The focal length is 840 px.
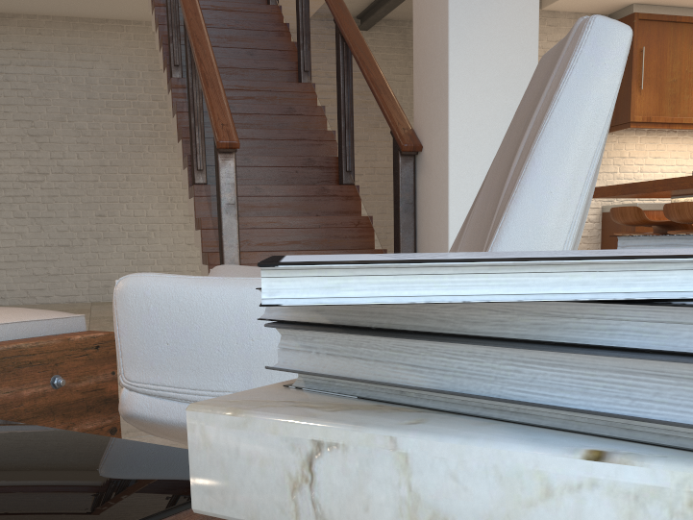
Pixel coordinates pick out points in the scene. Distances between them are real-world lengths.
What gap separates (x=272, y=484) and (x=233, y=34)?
6669mm

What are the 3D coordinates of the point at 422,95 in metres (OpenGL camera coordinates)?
(0.37, 0.78, -4.23)

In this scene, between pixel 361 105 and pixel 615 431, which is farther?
pixel 361 105

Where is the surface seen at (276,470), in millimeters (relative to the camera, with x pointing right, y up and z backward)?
(-33, -98, -382)

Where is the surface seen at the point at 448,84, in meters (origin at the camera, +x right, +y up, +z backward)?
(0.46, 0.77, -3.93)

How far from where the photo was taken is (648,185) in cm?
524

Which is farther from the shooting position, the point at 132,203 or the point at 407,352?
the point at 132,203

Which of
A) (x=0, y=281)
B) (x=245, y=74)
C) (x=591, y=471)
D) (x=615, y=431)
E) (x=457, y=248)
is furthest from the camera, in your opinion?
(x=0, y=281)

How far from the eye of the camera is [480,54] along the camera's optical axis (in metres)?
3.97

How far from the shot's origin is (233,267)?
2.31 meters

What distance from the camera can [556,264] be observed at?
0.31 meters

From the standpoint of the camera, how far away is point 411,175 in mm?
4312

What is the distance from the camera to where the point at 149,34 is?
9.27 metres

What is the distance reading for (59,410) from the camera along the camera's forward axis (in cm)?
209

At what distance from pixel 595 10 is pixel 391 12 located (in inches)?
86.0

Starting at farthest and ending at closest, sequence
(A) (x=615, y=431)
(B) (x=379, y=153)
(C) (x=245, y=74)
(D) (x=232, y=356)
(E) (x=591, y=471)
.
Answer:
(C) (x=245, y=74), (B) (x=379, y=153), (D) (x=232, y=356), (A) (x=615, y=431), (E) (x=591, y=471)

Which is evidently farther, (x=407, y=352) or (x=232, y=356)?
(x=232, y=356)

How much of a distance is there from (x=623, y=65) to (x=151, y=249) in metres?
8.08

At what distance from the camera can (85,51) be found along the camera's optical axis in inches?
358

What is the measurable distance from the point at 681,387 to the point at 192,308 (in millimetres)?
1142

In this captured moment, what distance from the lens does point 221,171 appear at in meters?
4.05

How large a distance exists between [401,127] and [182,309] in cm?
309

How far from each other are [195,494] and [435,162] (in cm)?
374
